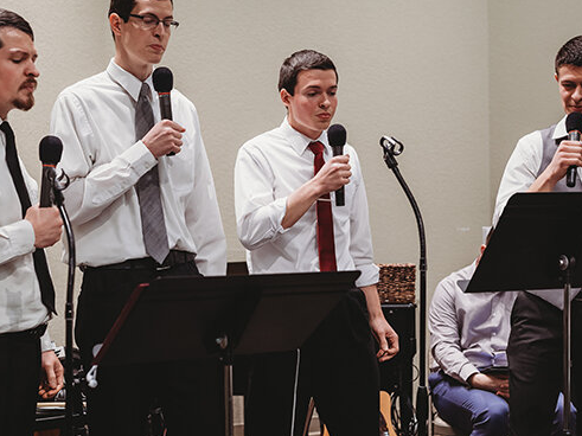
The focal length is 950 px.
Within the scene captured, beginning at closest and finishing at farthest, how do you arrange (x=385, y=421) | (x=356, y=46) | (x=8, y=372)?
(x=8, y=372), (x=385, y=421), (x=356, y=46)

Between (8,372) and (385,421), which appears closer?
(8,372)

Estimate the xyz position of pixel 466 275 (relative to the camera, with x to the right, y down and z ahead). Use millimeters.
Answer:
(823, 272, 4517)

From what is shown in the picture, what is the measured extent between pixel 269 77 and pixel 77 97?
307cm

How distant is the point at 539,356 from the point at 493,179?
3.28m

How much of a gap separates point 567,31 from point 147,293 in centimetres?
501

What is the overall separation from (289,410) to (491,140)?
3587 millimetres

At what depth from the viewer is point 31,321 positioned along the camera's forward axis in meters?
2.39

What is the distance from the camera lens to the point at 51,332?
486cm

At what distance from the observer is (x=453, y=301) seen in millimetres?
4512

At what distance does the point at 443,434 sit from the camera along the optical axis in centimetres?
463

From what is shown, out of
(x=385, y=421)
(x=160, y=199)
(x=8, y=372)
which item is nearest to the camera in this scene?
(x=8, y=372)

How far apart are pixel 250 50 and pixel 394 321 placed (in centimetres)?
203

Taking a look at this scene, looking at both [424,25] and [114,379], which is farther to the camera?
[424,25]

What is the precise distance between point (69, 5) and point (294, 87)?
2174 millimetres

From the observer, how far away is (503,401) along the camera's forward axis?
415cm

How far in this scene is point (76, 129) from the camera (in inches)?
109

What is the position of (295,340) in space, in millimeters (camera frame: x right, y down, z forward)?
(12, 321, 2480)

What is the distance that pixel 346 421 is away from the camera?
3.28m

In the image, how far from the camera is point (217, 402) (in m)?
2.85

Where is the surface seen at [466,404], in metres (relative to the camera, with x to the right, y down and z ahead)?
(0.77, 0.82, 4.20)

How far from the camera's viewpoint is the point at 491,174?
6.36 metres

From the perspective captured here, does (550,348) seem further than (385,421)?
No
